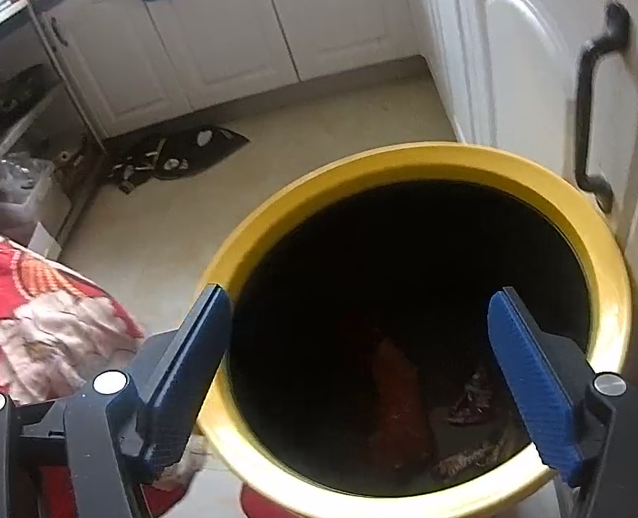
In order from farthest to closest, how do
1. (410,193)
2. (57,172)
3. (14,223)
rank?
1. (57,172)
2. (14,223)
3. (410,193)

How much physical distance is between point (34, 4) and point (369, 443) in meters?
1.685

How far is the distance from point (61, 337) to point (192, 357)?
202 millimetres

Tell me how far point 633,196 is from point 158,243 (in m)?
1.226

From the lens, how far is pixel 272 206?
343 mm

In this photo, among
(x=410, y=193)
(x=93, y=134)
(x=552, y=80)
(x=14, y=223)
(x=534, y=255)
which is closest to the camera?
(x=552, y=80)

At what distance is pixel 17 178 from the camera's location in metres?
1.158

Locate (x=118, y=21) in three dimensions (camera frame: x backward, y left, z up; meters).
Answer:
(-1.245, 0.711, 0.769)

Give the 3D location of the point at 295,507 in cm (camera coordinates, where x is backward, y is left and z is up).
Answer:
(-19.0, 1.4, -12.1)

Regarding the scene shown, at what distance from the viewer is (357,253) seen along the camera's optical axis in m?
0.378

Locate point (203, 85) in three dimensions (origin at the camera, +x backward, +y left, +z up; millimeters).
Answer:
(-1440, 420, 595)

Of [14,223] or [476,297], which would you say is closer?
[476,297]

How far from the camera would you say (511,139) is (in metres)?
0.436

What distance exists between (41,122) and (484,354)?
1.780 metres

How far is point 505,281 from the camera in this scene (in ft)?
1.114

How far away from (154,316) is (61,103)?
39.88 inches

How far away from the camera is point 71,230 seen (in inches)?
56.27

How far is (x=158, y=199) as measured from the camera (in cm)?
138.8

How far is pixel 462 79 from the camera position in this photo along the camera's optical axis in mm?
681

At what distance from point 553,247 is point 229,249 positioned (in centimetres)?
22.9

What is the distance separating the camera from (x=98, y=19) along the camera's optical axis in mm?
1235

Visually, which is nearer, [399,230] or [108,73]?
[399,230]

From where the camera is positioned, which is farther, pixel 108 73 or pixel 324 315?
pixel 108 73
